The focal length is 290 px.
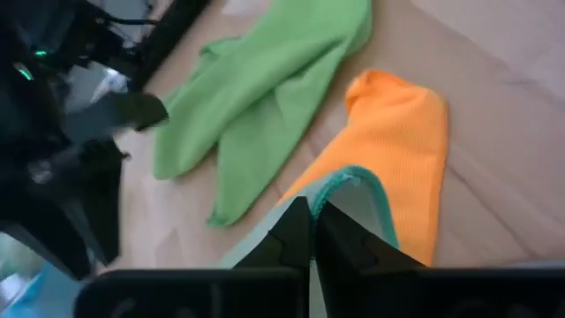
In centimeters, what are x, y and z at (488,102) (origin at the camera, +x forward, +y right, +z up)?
(17.7, 12.8, 3.7)

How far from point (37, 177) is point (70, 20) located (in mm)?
332

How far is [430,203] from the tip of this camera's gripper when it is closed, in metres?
0.10

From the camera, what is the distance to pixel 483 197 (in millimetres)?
165

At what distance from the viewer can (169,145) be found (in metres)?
0.34

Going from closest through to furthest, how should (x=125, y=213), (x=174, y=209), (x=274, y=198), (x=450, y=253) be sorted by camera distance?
1. (x=450, y=253)
2. (x=274, y=198)
3. (x=174, y=209)
4. (x=125, y=213)

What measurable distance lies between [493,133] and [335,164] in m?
0.10

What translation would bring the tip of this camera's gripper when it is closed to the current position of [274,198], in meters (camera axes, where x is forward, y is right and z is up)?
(0.149, -0.020, -0.014)

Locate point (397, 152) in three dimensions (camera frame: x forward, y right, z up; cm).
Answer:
(18.8, 7.4, 0.6)

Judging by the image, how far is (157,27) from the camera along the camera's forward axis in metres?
0.46

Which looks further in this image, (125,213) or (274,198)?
(125,213)

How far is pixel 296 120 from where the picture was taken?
0.843 feet

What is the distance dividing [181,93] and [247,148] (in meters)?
0.12

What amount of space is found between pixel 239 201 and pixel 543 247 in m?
0.22

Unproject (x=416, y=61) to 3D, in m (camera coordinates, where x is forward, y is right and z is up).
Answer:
(0.213, 0.098, 0.075)

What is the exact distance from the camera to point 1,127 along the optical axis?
16.3cm

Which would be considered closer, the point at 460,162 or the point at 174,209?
the point at 460,162

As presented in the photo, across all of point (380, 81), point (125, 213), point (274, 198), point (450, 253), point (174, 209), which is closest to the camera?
point (450, 253)

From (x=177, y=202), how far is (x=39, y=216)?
158mm

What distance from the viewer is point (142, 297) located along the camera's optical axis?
1.40 inches

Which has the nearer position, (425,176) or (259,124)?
(425,176)

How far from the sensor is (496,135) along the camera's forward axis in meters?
0.17

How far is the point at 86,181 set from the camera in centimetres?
18.4

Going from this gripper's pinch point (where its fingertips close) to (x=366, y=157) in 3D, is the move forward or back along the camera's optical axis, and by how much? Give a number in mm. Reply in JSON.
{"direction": "forward", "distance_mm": 88}

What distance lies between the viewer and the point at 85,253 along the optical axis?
0.21 metres

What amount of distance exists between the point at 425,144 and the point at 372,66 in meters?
0.09

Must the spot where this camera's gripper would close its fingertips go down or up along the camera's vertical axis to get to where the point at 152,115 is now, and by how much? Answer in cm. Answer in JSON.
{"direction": "up", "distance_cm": 4.8}
